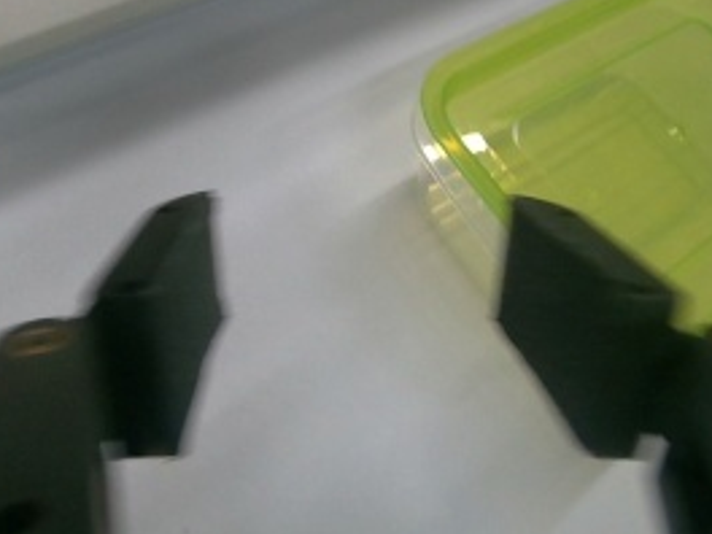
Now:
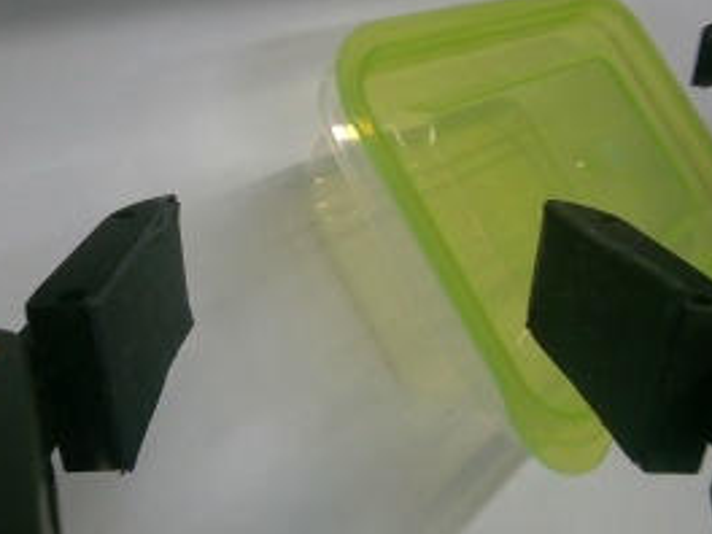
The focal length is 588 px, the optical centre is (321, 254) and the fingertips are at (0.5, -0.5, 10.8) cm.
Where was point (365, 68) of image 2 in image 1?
[446, 94]
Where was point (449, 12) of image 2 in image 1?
[521, 23]
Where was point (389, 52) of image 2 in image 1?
[469, 74]
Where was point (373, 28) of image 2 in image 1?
[450, 57]
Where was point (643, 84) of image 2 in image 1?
out of view
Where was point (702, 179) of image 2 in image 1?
out of view
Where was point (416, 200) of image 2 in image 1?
[501, 199]
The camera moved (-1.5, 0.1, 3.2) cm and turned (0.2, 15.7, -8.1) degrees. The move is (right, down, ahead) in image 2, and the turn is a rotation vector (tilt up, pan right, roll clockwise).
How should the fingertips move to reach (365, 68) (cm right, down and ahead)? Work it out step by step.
In image 1: (446, 94)
Lens distortion: small
Without the rotation = (446, 94) rotated by (-0.2, -15.7, 8.1) degrees = (304, 108)
Parallax in x = 304 − 365 = -61 px
Pixels from centre = 304 − 321 = -17 px
Depth = (focal length × move right − pixels from centre × move ahead) ÷ parallax = (588 × (-1.5) − (-17) × 3.2) ÷ (-61) = (-882 − (-54.4)) ÷ (-61) = -827.6 ÷ (-61) = 13.6 cm
Right of the camera = (x − centre x) × depth ÷ focal length = (365 − 321) × 13.6 ÷ 588 = 1.0 cm
Down from the camera = (y − centre y) × depth ÷ focal length = (68 − 254) × 13.6 ÷ 588 = -4.3 cm
From the fingertips = (right, down, depth) − fingertips = (1.0, -4.3, 13.6) − (0.5, -0.5, 10.8) = (0.5, -3.8, 2.8) cm
Is that point where the fingertips would close? no
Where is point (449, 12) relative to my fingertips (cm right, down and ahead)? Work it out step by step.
In image 1: (521, 23)
Lens distortion: small
Without the rotation = (521, 23) rotated by (-0.2, -15.7, 8.1) degrees = (381, 56)
Parallax in x = 381 − 449 = -68 px
Pixels from centre = 381 − 321 = 60 px
Depth = (focal length × move right − pixels from centre × move ahead) ÷ parallax = (588 × (-1.5) − 60 × 3.2) ÷ (-68) = (-882 − 192) ÷ (-68) = -1074 ÷ (-68) = 15.8 cm
Right of the camera = (x − centre x) × depth ÷ focal length = (449 − 321) × 15.8 ÷ 588 = 3.4 cm
Down from the camera = (y − centre y) × depth ÷ focal length = (12 − 254) × 15.8 ÷ 588 = -6.5 cm
From the fingertips = (right, down, depth) − fingertips = (3.4, -6.5, 15.8) − (0.5, -0.5, 10.8) = (2.9, -6.0, 5.0) cm
Is that point where the fingertips would close? no
